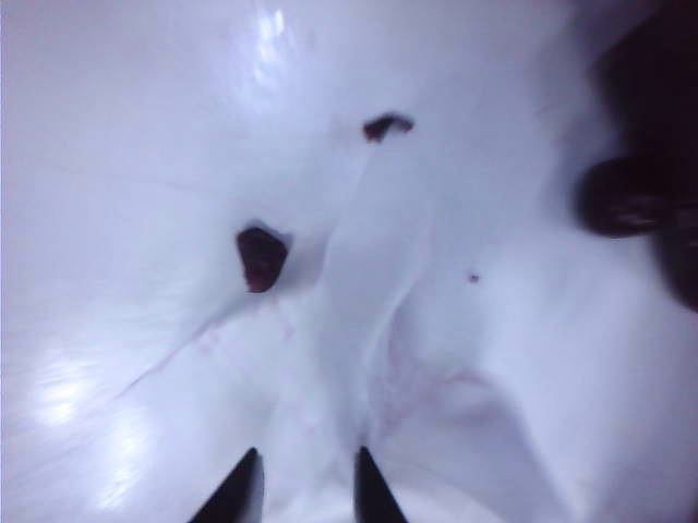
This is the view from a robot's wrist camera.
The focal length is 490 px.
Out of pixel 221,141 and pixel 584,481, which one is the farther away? pixel 584,481
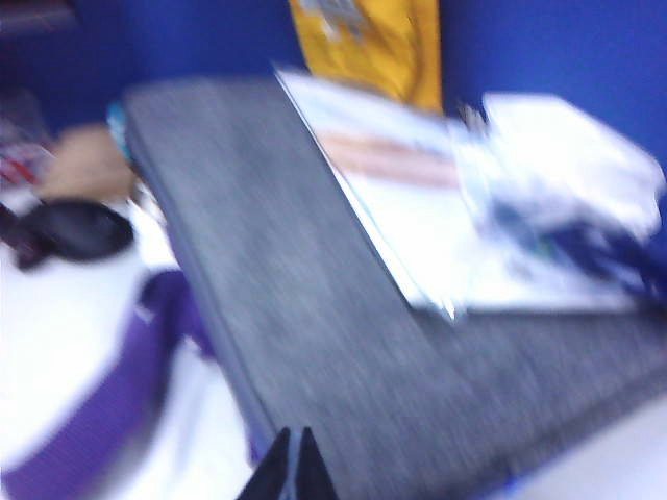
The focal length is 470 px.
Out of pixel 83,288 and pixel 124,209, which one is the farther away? pixel 124,209
